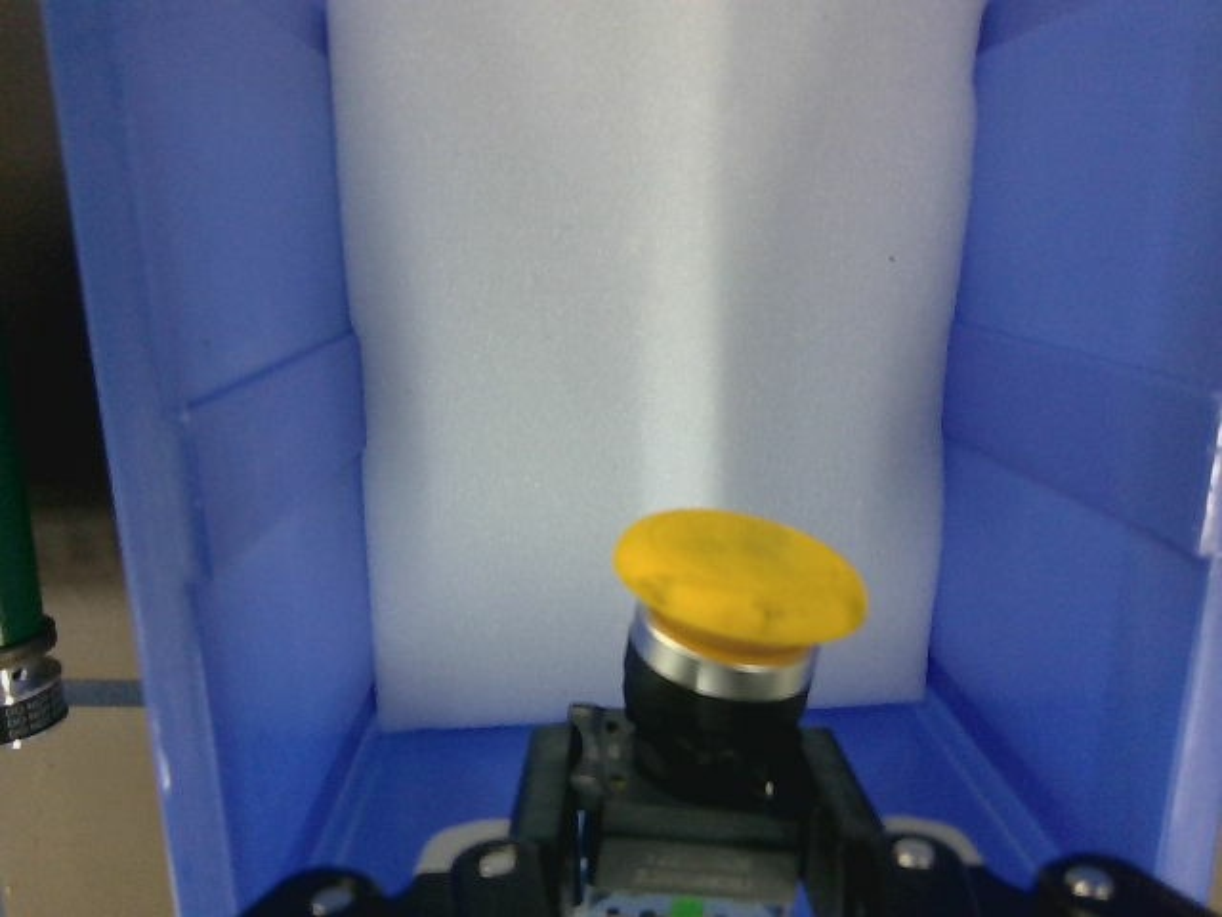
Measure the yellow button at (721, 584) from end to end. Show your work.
Real size ≈ 4.2 cm
Endpoints: (615, 558), (864, 620)
Size in the image = sqrt((864 - 615)^2 + (620 - 558)^2) = 257 px
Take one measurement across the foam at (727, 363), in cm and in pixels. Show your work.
Real size ≈ 16.7 cm
Endpoints: (365, 363), (942, 363)
Size in the image = 942 - 365 = 577 px
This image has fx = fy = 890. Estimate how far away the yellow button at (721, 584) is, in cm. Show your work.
Distance = focal length * real size / size in the image = 890 * 4.2 / 257 = 14.5 cm
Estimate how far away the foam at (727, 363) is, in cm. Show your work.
Distance = focal length * real size / size in the image = 890 * 16.7 / 577 = 25.8 cm
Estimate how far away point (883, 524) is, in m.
0.27
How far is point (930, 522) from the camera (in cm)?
27.1
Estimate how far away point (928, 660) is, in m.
0.28
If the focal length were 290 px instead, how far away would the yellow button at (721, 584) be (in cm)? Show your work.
Distance = focal length * real size / size in the image = 290 * 4.2 / 257 = 4.7 cm
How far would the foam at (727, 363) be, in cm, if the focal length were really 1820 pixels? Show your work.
Distance = focal length * real size / size in the image = 1820 * 16.7 / 577 = 52.7 cm
